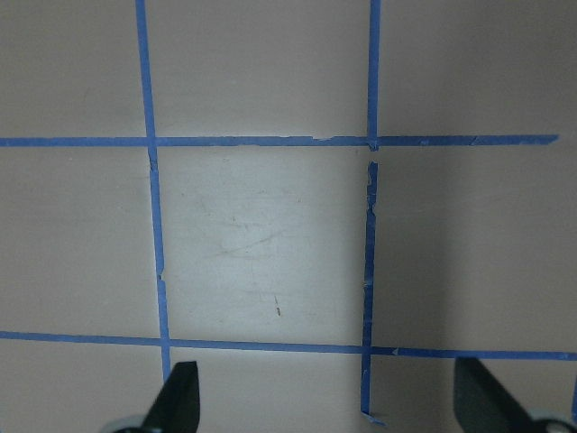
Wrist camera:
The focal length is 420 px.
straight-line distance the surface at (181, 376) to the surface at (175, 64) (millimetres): 380
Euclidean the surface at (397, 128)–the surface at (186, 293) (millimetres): 300
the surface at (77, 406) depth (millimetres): 534
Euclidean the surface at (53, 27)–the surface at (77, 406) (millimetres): 453
